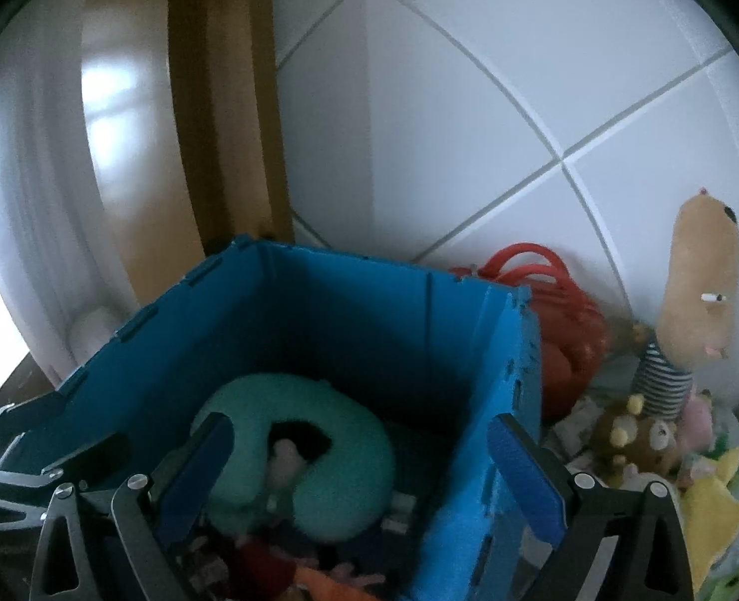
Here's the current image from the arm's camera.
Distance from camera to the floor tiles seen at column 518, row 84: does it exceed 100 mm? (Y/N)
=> Y
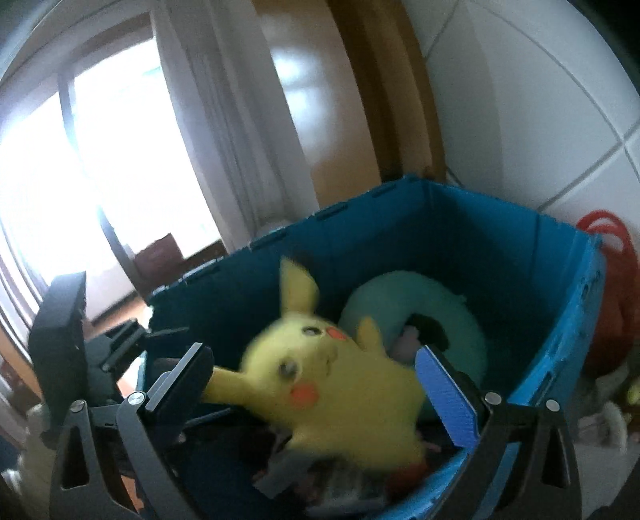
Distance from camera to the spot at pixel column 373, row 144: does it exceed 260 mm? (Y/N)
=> Y
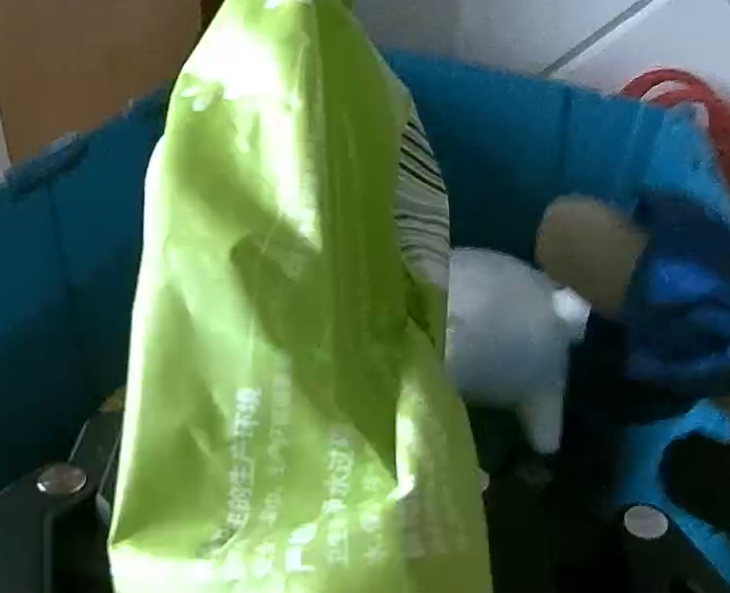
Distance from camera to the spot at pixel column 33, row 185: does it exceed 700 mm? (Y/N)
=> N
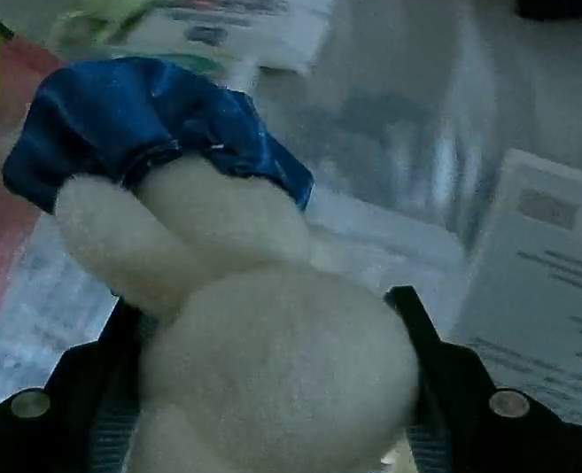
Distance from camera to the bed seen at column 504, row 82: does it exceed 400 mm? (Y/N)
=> N
